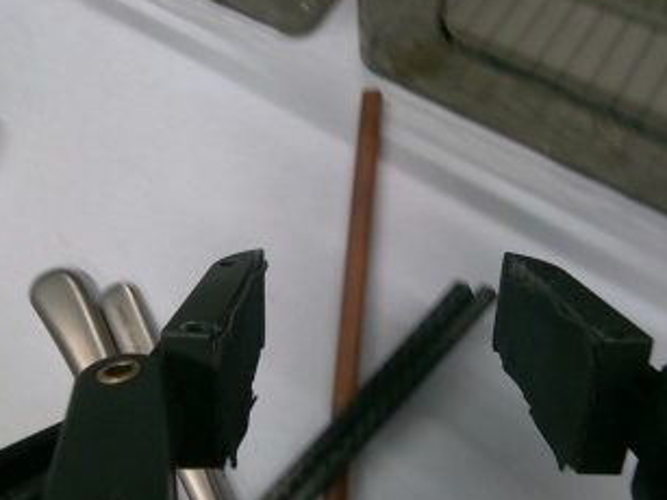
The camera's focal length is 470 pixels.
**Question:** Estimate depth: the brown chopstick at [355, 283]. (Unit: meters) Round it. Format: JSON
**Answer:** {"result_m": 0.15}

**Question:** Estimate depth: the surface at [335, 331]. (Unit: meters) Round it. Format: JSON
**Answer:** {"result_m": 0.15}

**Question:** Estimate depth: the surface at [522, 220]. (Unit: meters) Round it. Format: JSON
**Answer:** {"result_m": 0.16}

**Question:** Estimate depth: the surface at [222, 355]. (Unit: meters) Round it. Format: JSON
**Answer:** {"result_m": 0.07}

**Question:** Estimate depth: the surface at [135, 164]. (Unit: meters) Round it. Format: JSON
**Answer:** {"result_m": 0.18}

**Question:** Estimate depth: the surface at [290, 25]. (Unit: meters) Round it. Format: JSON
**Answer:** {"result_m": 0.19}

